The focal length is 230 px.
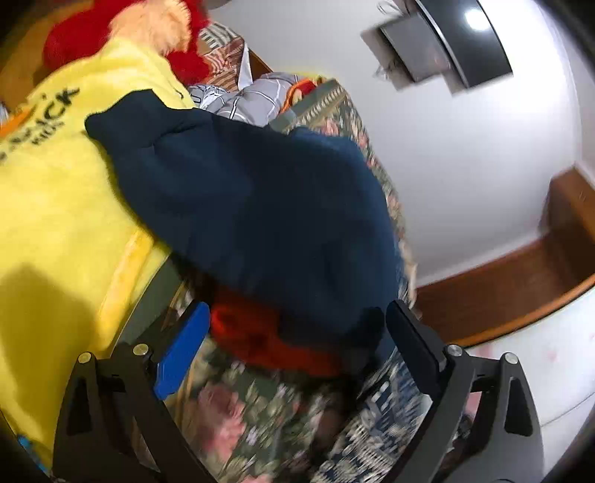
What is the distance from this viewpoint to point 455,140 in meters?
1.169

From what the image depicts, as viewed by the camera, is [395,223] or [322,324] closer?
[322,324]

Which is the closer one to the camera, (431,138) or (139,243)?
(139,243)

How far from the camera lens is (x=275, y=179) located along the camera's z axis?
15.0cm

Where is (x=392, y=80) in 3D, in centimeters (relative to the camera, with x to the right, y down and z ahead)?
(54.8, -93.4, 101.4)

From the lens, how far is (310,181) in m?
0.149

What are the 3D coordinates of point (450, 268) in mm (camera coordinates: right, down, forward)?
(1652, 315, 2065)

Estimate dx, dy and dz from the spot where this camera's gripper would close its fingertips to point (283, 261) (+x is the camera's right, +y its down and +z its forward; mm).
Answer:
(-9, -22, 2)

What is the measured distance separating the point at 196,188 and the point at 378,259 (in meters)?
0.123

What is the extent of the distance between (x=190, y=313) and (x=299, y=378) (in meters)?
0.187

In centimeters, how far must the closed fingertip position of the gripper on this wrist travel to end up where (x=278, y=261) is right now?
2.5

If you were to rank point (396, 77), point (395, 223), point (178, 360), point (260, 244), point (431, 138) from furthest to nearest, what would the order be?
point (431, 138) → point (396, 77) → point (395, 223) → point (260, 244) → point (178, 360)

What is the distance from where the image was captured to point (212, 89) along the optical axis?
0.374 m

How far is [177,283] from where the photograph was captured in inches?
5.20

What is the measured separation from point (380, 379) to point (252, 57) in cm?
91.4

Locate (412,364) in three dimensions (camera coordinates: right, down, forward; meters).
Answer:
(0.050, 0.054, 0.080)

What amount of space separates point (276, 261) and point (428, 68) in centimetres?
139.9

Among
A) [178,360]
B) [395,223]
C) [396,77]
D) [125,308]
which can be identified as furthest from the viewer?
[396,77]

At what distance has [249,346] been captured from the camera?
0.162 metres

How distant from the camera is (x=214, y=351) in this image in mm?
144

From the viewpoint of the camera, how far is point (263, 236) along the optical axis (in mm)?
137

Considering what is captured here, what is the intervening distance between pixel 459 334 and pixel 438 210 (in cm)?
113.9

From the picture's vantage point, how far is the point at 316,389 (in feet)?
0.756

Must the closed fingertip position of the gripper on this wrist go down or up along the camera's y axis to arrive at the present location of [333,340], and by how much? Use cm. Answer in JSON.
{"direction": "down", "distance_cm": 2.5}

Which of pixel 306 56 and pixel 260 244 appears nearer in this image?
pixel 260 244

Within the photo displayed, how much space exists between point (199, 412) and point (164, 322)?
64 mm

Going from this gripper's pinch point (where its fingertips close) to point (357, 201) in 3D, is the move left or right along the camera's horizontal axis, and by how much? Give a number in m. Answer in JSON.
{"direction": "right", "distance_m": 0.039}
